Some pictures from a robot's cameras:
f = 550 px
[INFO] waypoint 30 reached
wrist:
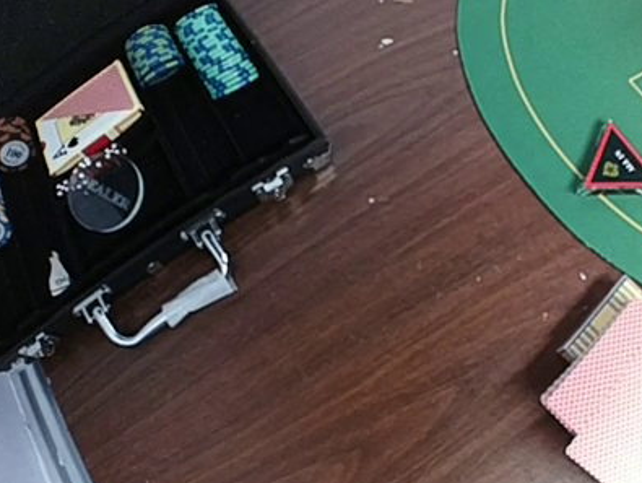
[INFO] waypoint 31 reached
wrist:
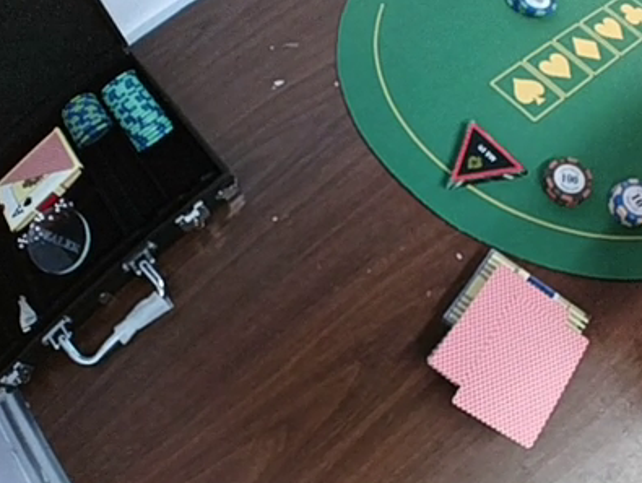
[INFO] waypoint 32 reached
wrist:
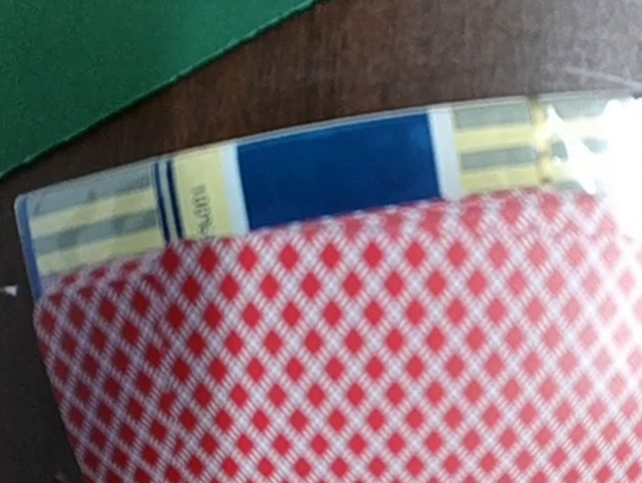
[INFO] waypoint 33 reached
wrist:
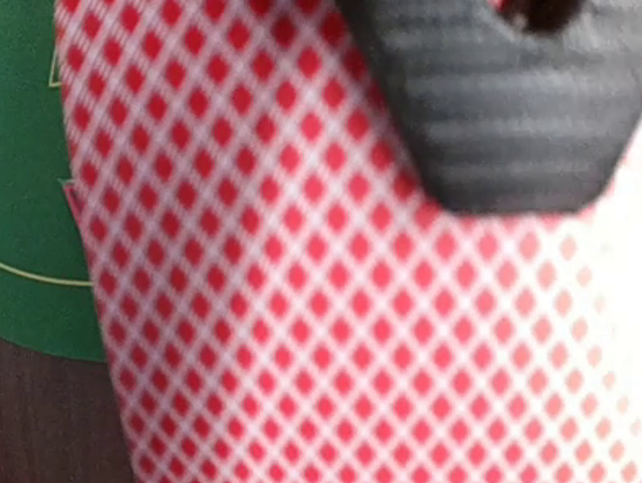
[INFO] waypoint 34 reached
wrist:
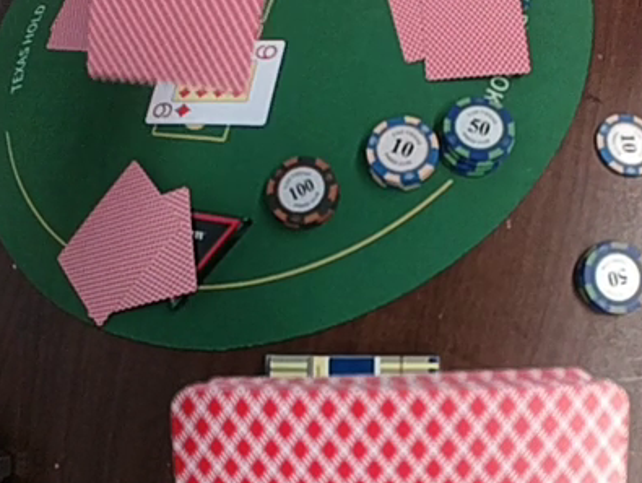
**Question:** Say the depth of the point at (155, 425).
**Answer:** Estimated at 31.0 cm.

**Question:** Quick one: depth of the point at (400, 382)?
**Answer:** It's about 6.9 cm away.

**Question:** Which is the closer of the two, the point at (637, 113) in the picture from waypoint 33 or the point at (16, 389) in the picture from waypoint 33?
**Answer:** The point at (637, 113) in the picture from waypoint 33 is nearer the lens.

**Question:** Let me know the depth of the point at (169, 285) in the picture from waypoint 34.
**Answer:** About 31.4 cm from the camera.

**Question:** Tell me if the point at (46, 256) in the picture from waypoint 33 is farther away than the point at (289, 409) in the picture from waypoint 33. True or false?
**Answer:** true

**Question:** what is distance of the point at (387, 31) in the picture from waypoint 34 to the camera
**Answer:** Roughly 33.4 cm from the viewpoint.

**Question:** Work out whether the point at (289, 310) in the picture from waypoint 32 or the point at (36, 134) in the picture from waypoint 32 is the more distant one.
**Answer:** The point at (36, 134) in the picture from waypoint 32 is further.

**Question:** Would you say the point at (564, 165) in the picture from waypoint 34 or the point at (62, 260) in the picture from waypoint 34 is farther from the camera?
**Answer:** Probably the point at (62, 260) in the picture from waypoint 34.

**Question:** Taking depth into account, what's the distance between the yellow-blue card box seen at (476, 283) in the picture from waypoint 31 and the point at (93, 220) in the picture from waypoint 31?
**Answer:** Around 33.3 cm.

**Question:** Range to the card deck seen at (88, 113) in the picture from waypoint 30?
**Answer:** The card deck seen at (88, 113) in the picture from waypoint 30 sits about 41.8 cm away.

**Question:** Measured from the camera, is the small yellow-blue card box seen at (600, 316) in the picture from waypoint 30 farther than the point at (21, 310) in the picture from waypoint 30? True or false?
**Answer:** false

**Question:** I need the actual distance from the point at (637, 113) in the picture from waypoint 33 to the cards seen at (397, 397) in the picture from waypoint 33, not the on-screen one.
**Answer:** Around 3.4 cm.

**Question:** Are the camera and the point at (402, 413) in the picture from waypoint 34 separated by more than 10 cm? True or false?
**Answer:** false

